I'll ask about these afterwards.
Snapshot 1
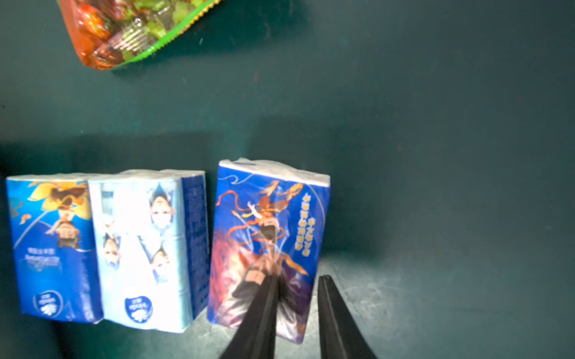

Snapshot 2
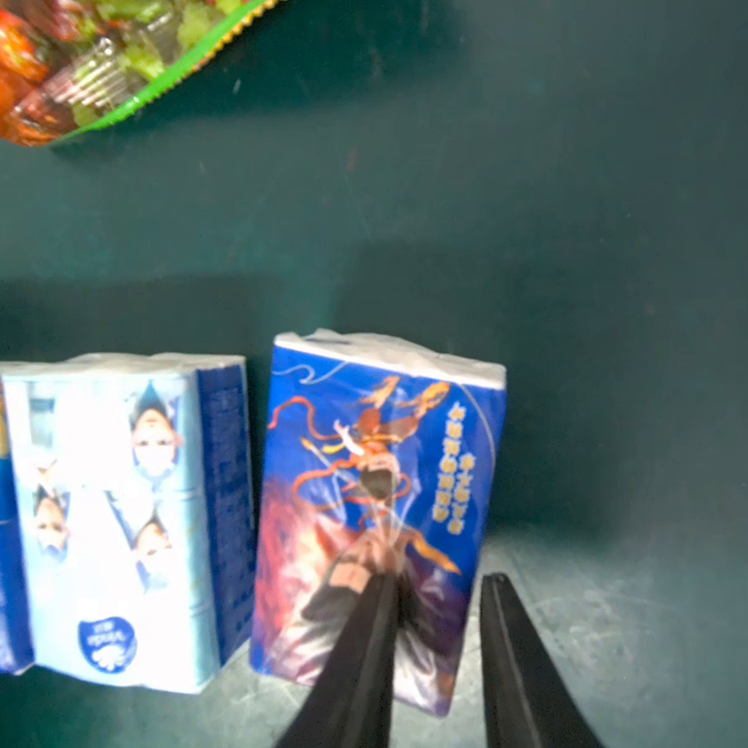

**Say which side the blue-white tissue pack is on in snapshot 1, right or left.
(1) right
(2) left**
2

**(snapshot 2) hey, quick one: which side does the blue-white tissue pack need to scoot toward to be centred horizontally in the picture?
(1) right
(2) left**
1

